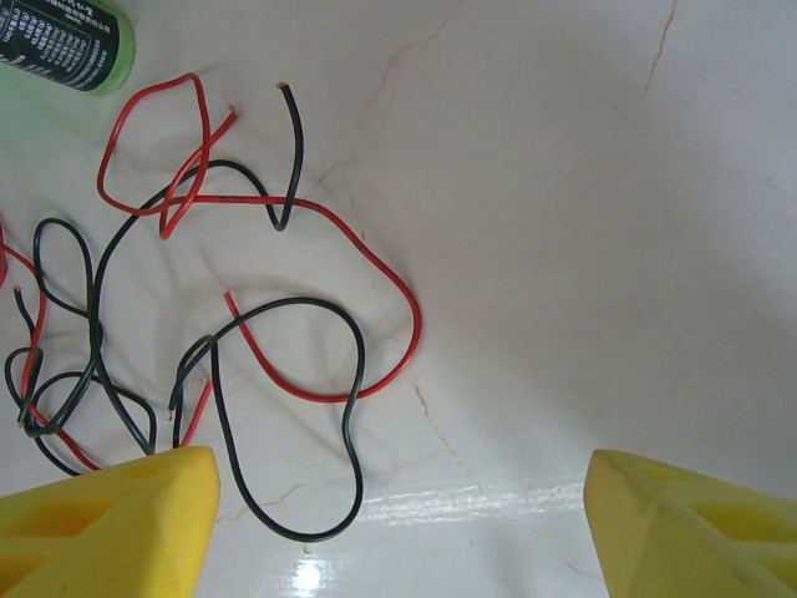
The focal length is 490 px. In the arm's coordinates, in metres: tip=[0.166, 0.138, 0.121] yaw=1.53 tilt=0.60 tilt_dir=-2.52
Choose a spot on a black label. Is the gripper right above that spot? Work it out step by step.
Black label: pixel (59, 40)
Going straight down, the gripper lands at: (509, 381)
Gap right in the picture ~ -0.210 m
Gap up in the picture ~ 0.159 m
Picture right, in the arm's axes = (cos(yaw), sin(yaw)) = (cos(1.53), sin(1.53)) = (0.041, 0.999)
Picture up, in the arm's axes = (-sin(yaw), cos(yaw)) = (-0.999, 0.041)
Move = gap right * picture right + gap up * picture up = -0.210 * (0.041, 0.999) + 0.159 * (-0.999, 0.041) = (-0.167, -0.203) m
Target = tip + move = (0.166, 0.138) + (-0.167, -0.203) = (-0.001, -0.065) m
Length of the move = sqrt((-0.167)**2 + (-0.203)**2) = 0.263 m
Lined up (within 0.02 m)? 0.263 >= 0.02, so no
